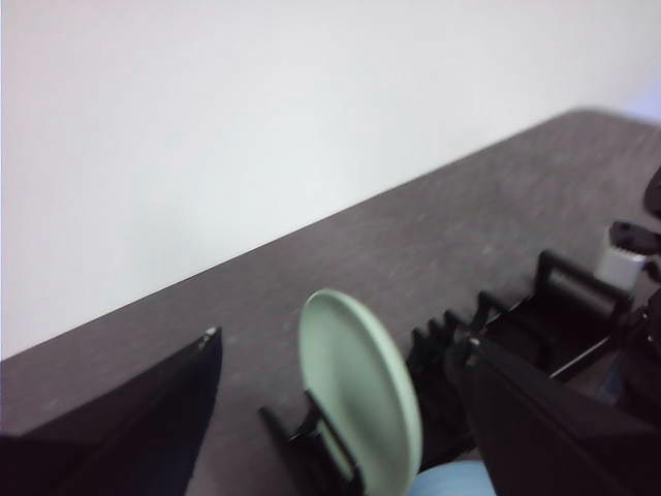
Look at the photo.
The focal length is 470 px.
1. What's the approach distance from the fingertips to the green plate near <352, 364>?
That'd be 28.1cm.
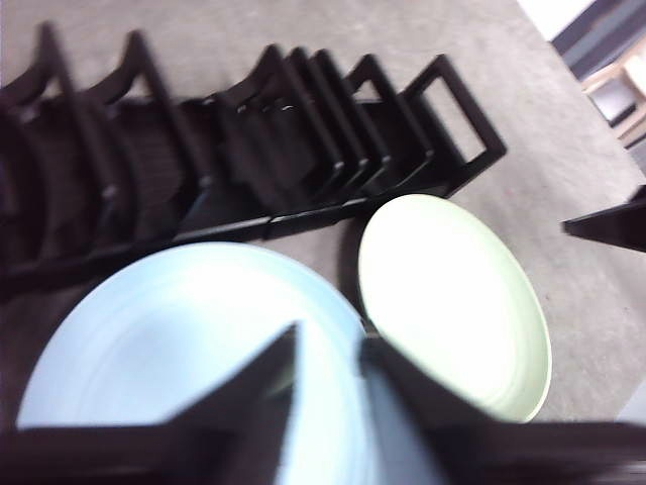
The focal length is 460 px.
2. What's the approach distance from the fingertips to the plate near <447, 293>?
That'd be 25.1cm.
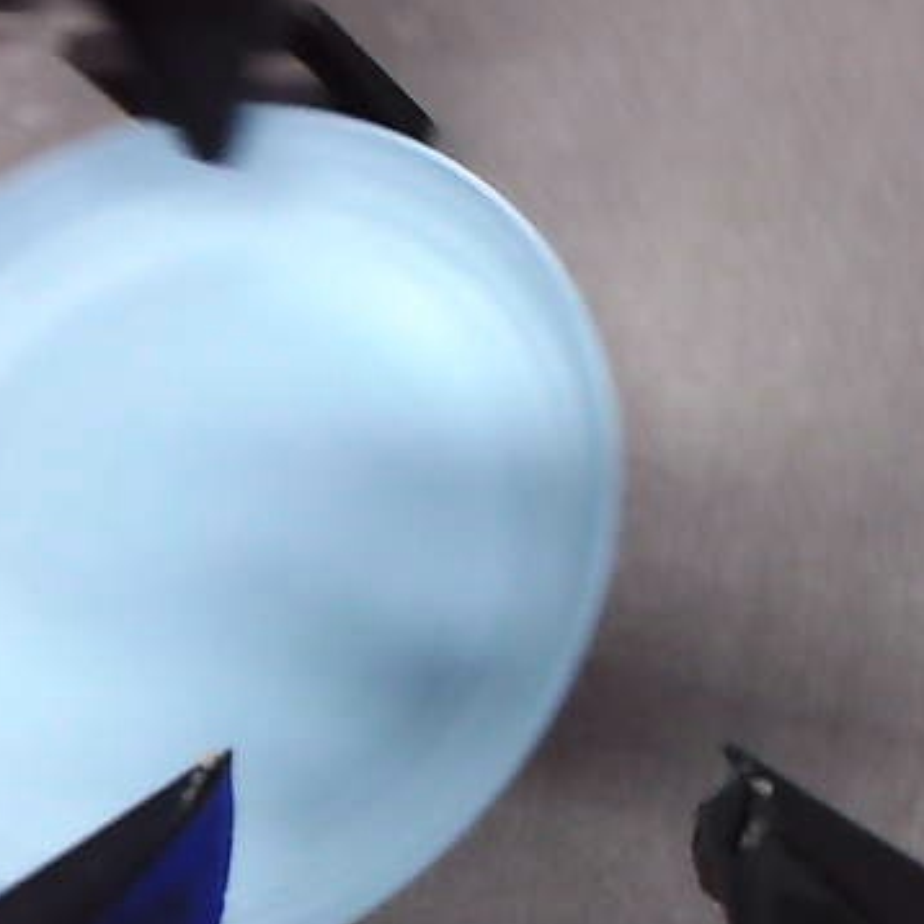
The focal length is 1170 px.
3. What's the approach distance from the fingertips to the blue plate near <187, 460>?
That'd be 16.8cm.
